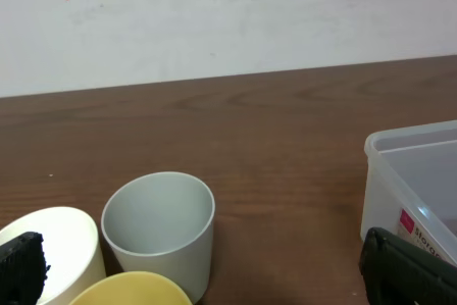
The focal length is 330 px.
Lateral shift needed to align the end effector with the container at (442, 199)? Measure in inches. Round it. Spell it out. right by eight inches
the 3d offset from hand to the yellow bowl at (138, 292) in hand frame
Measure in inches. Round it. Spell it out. left by one inch / down by three inches / forward by two inches
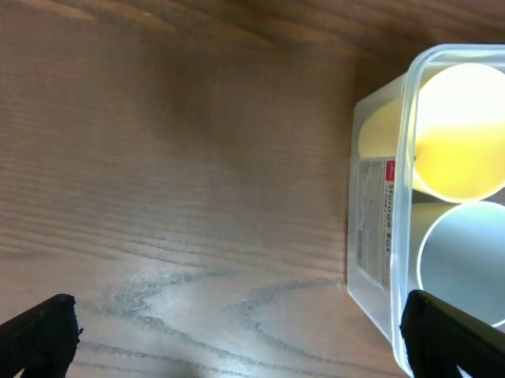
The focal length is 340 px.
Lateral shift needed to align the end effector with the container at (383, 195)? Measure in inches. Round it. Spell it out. right by four inches
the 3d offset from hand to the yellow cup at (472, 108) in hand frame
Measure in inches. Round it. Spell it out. right by six inches / up by one inch / forward by six inches
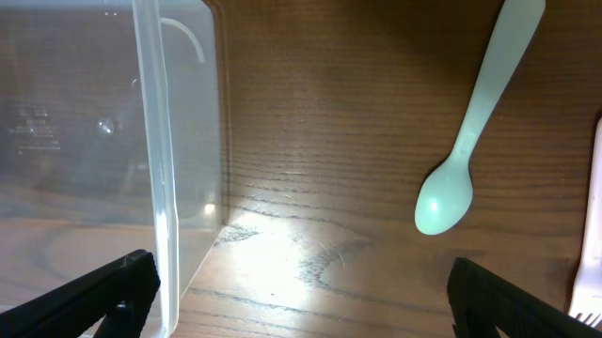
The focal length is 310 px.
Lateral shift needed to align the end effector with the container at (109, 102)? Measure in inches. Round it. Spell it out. left by five inches
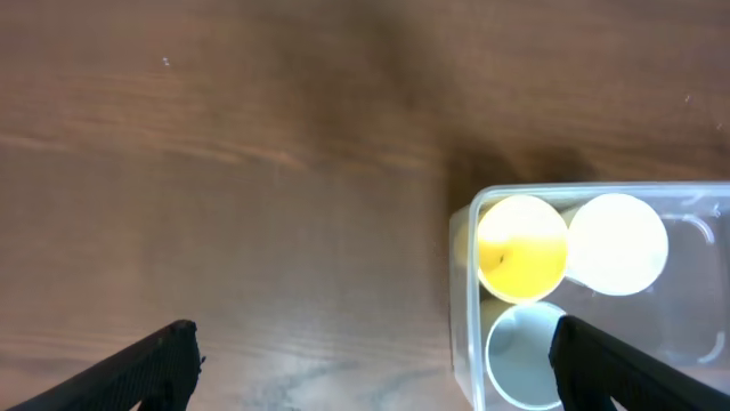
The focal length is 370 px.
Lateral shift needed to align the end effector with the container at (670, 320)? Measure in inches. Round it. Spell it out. right by twelve inches
